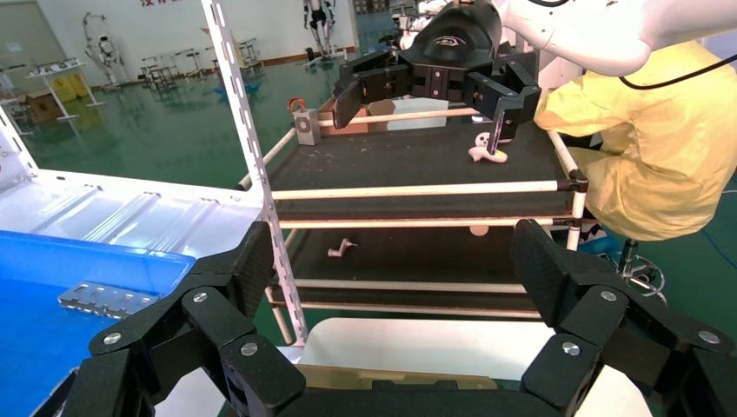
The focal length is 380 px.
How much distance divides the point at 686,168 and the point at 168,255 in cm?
154.6

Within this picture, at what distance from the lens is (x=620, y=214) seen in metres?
1.51

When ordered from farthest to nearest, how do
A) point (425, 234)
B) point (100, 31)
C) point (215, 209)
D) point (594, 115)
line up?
point (100, 31) > point (425, 234) > point (594, 115) > point (215, 209)

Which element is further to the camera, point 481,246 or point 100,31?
point 100,31

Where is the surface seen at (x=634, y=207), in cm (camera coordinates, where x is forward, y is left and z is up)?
(146.1, -103.1, 2.3)

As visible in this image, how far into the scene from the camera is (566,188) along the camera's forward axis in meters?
1.08

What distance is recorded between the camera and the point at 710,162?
123.5 cm

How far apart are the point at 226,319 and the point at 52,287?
1.844 ft

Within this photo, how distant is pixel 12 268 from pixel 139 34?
7.02 meters

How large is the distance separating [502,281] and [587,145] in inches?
29.90

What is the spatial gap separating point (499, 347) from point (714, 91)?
108.4 cm

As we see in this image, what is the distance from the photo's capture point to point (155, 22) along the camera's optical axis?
19.420 ft

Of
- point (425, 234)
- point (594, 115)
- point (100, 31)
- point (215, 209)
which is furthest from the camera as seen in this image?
point (100, 31)

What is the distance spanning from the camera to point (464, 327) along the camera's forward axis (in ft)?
2.58

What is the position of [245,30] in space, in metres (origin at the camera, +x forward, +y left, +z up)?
(6.169, 2.033, 2.995)

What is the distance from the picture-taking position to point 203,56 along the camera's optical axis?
6.18 metres

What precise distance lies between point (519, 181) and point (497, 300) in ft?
1.59

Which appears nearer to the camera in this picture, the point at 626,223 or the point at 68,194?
the point at 68,194

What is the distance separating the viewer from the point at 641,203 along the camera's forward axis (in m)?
1.43

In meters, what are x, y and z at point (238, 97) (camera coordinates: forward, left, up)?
(0.603, 0.209, 0.185)

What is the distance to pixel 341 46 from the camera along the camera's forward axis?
624.4 cm

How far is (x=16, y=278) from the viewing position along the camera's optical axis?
50.8 centimetres

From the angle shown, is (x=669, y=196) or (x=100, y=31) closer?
(x=669, y=196)
